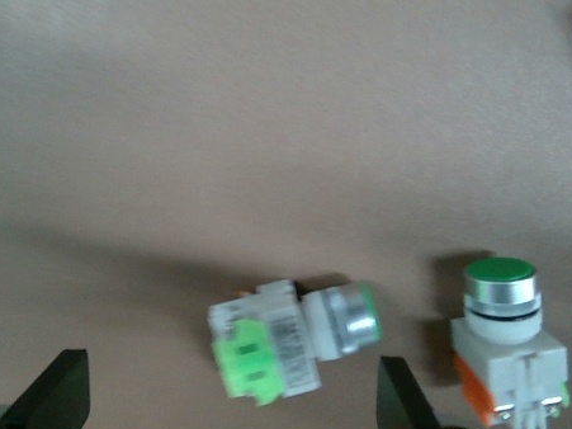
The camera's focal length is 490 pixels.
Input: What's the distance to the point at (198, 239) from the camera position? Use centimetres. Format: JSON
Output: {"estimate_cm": 20.5}
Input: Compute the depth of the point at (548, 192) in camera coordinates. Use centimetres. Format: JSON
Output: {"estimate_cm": 21.0}
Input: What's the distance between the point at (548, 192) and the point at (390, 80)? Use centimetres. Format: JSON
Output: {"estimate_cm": 8.3}
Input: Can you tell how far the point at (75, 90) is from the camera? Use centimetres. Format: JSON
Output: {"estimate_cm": 18.8}
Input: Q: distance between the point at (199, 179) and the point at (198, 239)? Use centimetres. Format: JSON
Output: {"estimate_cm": 2.5}
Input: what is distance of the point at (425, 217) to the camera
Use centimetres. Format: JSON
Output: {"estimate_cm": 20.9}
